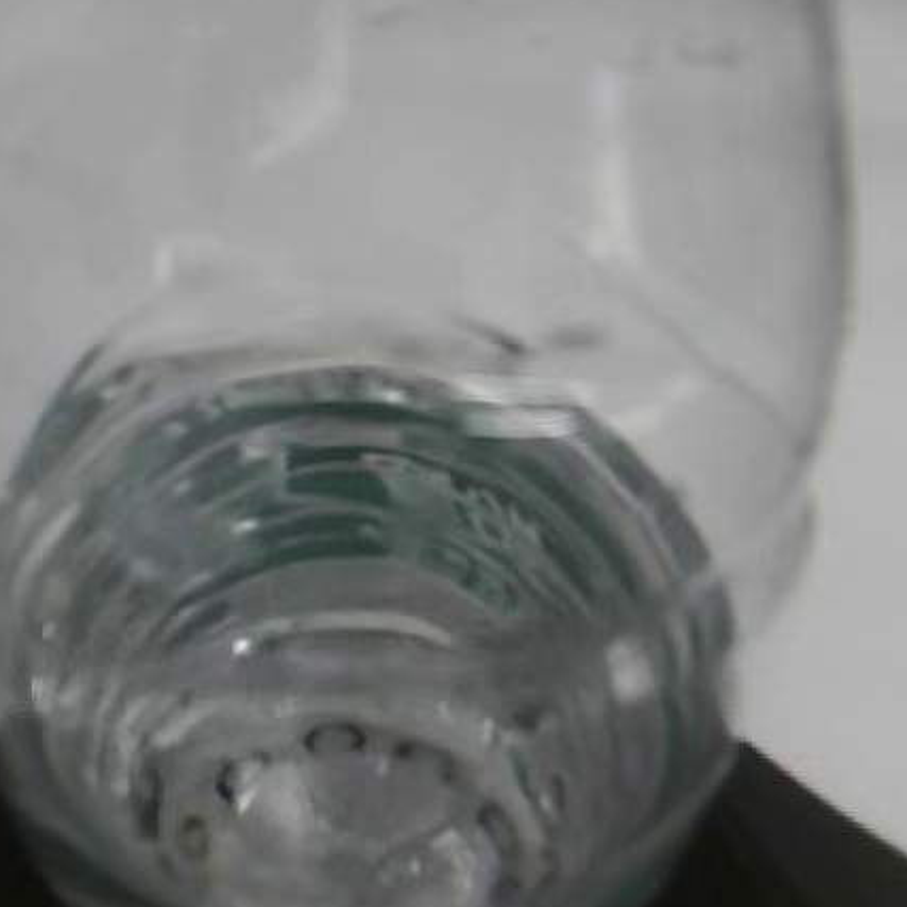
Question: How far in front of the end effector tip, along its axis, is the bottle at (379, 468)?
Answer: 9.1 cm.

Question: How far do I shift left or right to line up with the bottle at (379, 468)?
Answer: Right: 1.0 cm.

